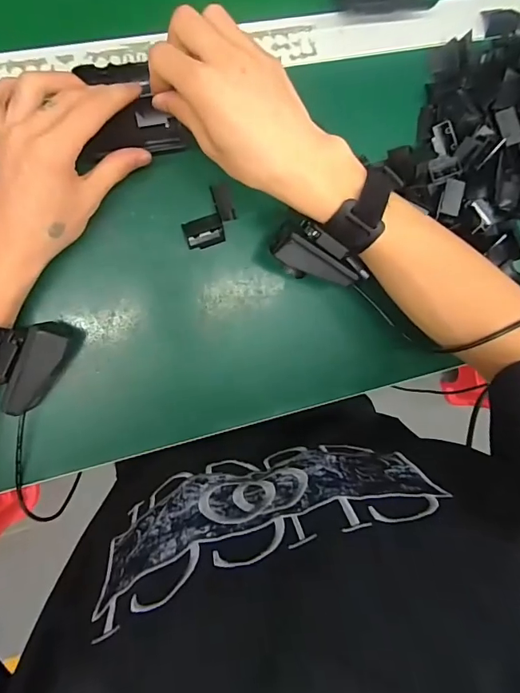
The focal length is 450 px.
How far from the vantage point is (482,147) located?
39.6cm

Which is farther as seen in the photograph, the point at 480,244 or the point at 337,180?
the point at 480,244

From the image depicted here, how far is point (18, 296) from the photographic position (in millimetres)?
312

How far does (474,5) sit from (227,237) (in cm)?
32.4

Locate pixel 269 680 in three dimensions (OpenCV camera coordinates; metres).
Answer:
(0.003, 0.133, 0.192)

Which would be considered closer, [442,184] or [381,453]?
[381,453]

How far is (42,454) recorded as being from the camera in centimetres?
36.9

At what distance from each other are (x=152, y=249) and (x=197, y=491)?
19.4 cm

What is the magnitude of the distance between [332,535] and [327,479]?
0.048 m

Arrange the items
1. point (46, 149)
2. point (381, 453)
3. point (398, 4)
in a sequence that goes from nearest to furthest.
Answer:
point (46, 149) < point (381, 453) < point (398, 4)

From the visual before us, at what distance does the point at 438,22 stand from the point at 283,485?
433 mm

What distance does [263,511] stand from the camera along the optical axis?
0.923ft

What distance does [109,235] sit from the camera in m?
0.353

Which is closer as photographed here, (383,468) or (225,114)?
(225,114)

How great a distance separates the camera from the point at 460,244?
0.345 meters

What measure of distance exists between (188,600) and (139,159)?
29.1 cm

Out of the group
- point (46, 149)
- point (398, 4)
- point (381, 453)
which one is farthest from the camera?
point (398, 4)

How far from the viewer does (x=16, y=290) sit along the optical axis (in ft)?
1.008

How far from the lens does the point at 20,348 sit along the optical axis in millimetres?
320

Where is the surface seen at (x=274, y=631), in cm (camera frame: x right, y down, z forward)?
(0.6, 12.4, 20.8)

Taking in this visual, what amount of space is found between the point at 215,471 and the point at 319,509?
0.319 ft

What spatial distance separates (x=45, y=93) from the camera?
11.47 inches

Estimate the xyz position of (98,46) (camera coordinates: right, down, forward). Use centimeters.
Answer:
(-13.2, -24.5, 34.8)
